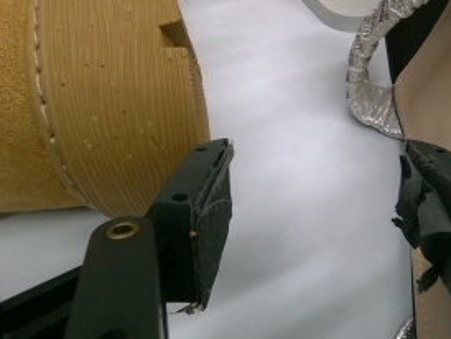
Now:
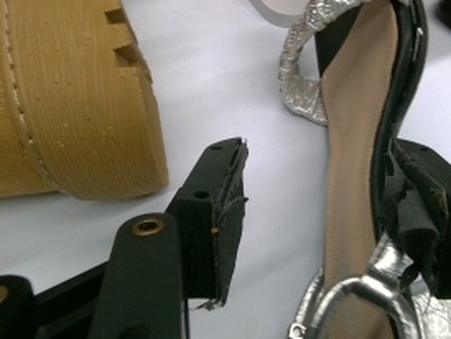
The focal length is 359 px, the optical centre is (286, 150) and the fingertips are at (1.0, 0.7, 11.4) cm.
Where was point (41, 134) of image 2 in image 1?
[65, 129]
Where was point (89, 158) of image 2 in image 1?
[122, 163]
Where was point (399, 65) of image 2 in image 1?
out of view
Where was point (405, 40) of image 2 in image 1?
out of view
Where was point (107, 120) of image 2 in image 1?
[147, 114]
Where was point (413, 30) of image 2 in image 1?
out of view
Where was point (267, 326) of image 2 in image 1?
out of view
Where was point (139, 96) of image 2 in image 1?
[188, 83]
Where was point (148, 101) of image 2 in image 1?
[198, 94]
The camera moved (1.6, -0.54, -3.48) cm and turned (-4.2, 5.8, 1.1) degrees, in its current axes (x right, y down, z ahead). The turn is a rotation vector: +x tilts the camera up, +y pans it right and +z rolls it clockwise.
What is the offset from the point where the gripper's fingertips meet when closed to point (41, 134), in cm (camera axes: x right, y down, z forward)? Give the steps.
Match in image 1: (65, 129)
Lens distortion: small
With the camera's turn undone = (65, 129) rotated by (4.2, -5.8, -1.1) degrees = (9, 105)
Disparity in x = 9 - 41 = -32 px
Pixels from centre = 9 - 286 = -277 px
Depth = (focal length · move right - pixels from centre · move ahead) / disparity = (359 · 1.6 - (-277) · (-3.48)) / (-32) = (574.4 - 963.96) / (-32) = -389.56 / (-32) = 12.2 cm
Right of the camera = (x - centre x) · depth / focal length = (41 - 286) · 12.2 / 359 = -8.3 cm
Down from the camera = (y - centre y) · depth / focal length = (134 - 150) · 12.2 / 359 = -0.5 cm
Offset = (right, down, depth) - fingertips = (-8.3, -0.5, 12.2) - (1.0, 0.7, 11.4) = (-9.3, -1.2, 0.8) cm
Would the fingertips close on that exact spot? no
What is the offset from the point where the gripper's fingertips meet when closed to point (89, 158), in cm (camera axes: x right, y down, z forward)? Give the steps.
Match in image 1: (122, 163)
Lens distortion: small
With the camera's turn undone = (122, 163) rotated by (4.2, -5.8, -1.1) degrees = (76, 140)
Disparity in y = 140 - 158 = -18 px
Pixels from centre = 140 - 150 = -10 px
Depth = (focal length · move down - pixels from centre · move ahead) / disparity = (359 · (-0.54) - (-10) · (-3.48)) / (-18) = (-193.86 - 34.8) / (-18) = -228.66 / (-18) = 12.7 cm
Right of the camera = (x - centre x) · depth / focal length = (89 - 286) · 12.7 / 359 = -7.0 cm
Down from the camera = (y - centre y) · depth / focal length = (158 - 150) · 12.7 / 359 = 0.3 cm
Offset = (right, down, depth) - fingertips = (-7.0, 0.3, 12.7) - (1.0, 0.7, 11.4) = (-8.0, -0.4, 1.3) cm
Would the fingertips close on that exact spot? no
